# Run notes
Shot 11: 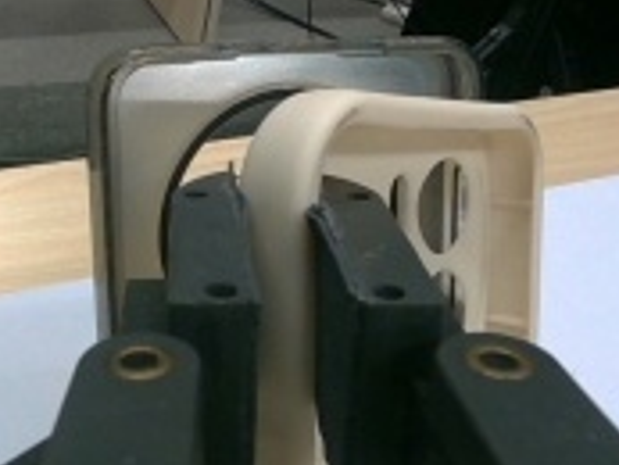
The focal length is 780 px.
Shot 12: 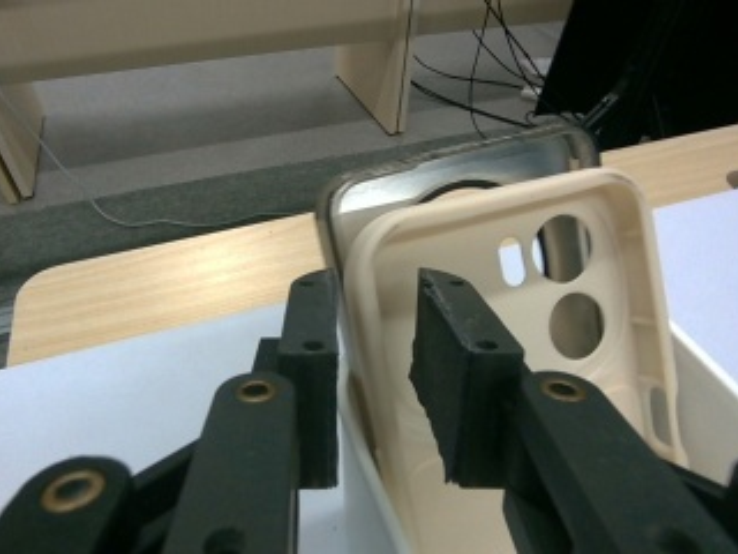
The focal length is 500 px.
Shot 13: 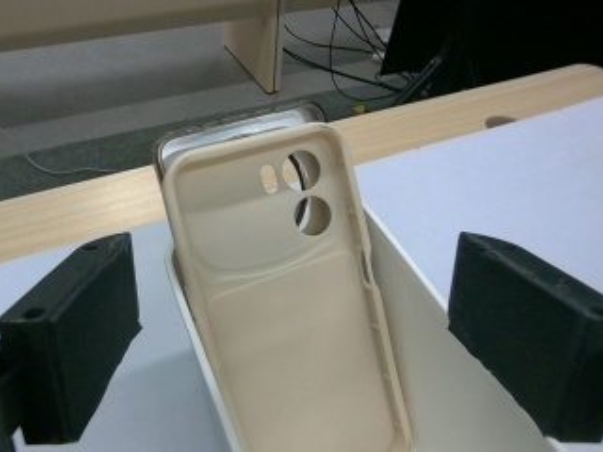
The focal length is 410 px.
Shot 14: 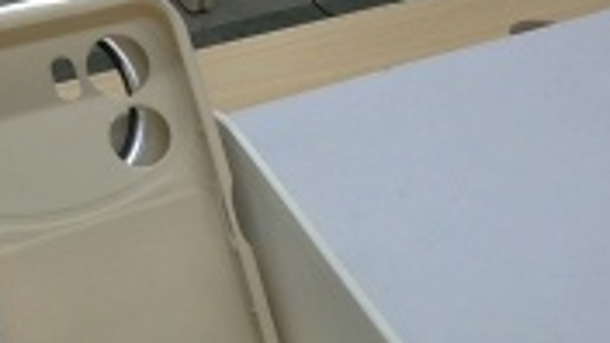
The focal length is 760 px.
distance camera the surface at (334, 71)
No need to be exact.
It's about 49 cm away.

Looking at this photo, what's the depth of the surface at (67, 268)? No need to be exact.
Depth: 20 cm.

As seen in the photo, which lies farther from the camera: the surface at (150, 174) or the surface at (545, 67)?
The farther one is the surface at (545, 67).

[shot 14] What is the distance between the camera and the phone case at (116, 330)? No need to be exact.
It's roughly 21 cm from the lens.

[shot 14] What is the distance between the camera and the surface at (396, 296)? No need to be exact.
32 cm from the camera.

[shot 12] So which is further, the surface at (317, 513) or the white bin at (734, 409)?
I think the surface at (317, 513).

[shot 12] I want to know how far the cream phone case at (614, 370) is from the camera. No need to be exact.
Roughly 14 cm.

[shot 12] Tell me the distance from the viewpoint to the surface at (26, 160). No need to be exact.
Close to 142 cm.

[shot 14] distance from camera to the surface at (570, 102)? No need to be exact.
I'd estimate 44 cm.

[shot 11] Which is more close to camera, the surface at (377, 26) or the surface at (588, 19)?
The surface at (588, 19) is closer.

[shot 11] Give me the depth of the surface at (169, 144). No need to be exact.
Approximately 12 cm.

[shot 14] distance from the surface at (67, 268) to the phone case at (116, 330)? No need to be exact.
Around 2 cm.

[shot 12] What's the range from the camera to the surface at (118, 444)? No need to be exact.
Estimated at 21 cm.

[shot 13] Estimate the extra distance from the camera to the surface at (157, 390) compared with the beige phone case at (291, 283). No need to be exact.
Roughly 5 cm farther from the camera.

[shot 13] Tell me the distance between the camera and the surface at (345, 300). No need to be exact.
Roughly 19 cm.

